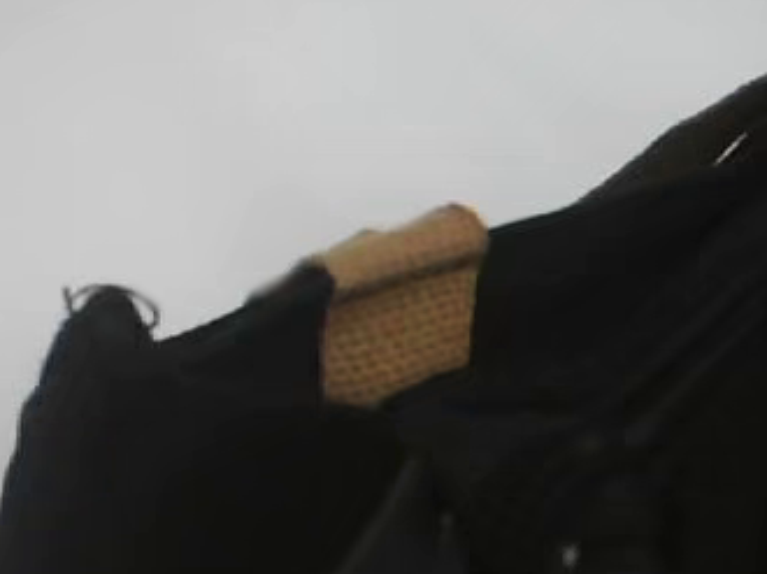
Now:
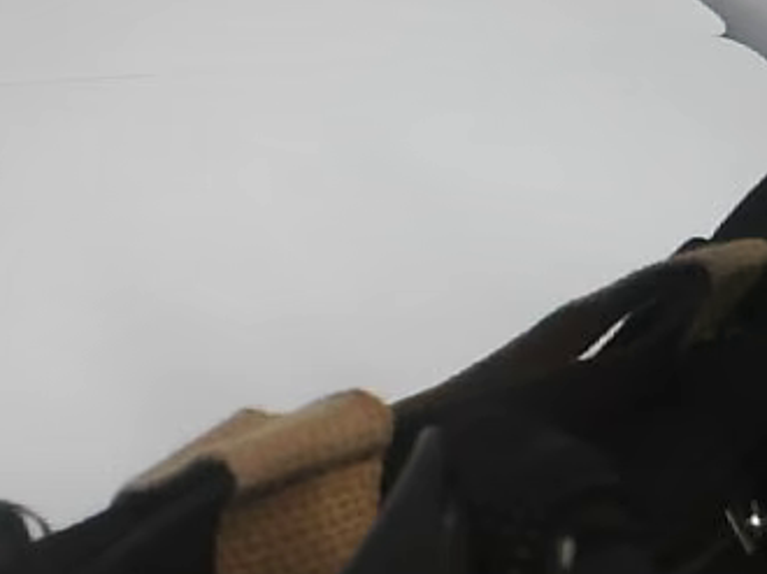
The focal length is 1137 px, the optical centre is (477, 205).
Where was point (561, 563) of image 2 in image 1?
on the gripper
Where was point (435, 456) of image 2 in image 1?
on the gripper
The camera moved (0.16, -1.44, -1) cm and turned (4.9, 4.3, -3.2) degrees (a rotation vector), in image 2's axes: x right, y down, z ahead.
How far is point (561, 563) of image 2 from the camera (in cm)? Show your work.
In image 1: it moves with the camera, so can't triangulate
Depth by eye ≈ 8.8 cm
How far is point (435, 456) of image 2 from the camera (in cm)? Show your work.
In image 1: it moves with the camera, so can't triangulate
Depth by eye ≈ 10.8 cm
